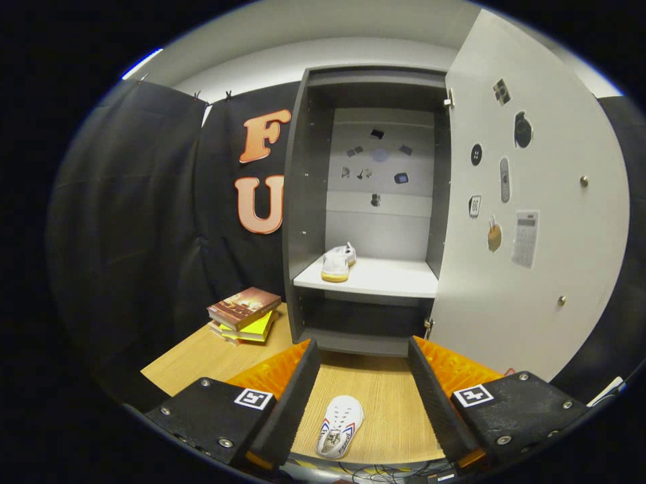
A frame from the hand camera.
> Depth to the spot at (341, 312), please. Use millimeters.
254
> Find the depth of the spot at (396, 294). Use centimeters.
16.4
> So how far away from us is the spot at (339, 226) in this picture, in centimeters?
27.1
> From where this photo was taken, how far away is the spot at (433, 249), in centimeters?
21.7
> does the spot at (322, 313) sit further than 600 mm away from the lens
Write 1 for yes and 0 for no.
0
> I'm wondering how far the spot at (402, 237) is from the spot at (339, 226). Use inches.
3.1
